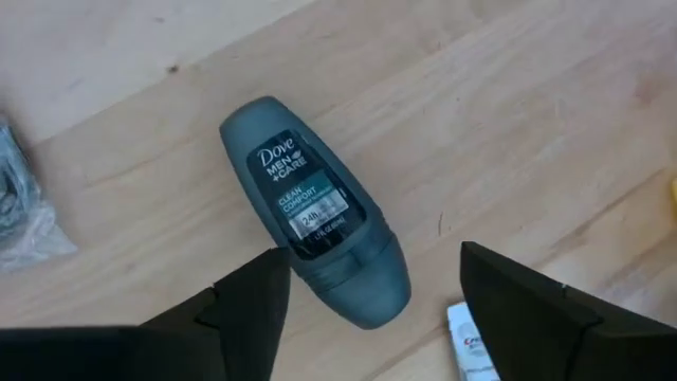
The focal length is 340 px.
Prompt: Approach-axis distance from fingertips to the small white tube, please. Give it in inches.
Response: 2.1 inches

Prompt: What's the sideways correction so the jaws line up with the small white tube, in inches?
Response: right 2.7 inches

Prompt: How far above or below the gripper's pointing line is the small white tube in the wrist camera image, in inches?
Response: down 4.1 inches

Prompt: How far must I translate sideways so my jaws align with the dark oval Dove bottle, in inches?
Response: left 0.7 inches

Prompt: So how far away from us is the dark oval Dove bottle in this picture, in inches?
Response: 5.4 inches

